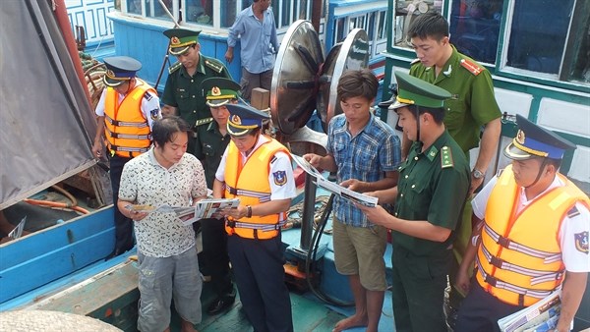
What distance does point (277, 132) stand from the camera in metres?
4.10

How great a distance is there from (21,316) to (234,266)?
1340 millimetres

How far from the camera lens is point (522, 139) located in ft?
7.64

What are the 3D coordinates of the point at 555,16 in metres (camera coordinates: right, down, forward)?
(1.86, -1.07, 3.56)

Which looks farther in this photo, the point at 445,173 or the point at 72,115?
the point at 72,115

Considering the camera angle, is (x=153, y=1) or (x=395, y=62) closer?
(x=395, y=62)

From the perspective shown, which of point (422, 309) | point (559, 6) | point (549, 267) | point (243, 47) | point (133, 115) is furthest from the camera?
point (243, 47)

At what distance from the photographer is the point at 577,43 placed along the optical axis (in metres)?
3.51

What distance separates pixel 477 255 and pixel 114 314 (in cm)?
241

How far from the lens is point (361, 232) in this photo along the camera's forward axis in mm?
3209

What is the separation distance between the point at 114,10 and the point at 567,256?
9342 mm

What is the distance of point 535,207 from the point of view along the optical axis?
2381mm

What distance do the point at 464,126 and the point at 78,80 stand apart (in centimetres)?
350

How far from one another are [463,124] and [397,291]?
115 centimetres

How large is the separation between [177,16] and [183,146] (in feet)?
19.1

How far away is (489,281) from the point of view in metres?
2.61

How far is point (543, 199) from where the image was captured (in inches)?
93.2

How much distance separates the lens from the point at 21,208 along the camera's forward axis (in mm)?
5605

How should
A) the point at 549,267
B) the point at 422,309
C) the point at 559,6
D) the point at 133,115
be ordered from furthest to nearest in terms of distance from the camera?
the point at 133,115 → the point at 559,6 → the point at 422,309 → the point at 549,267

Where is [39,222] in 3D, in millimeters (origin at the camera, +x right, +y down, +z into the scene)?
(-2782, 616, 5426)

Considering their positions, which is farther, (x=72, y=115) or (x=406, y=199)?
(x=72, y=115)

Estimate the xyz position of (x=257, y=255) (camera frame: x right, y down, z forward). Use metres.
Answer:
(-0.24, 0.58, 3.21)

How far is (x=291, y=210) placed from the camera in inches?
188
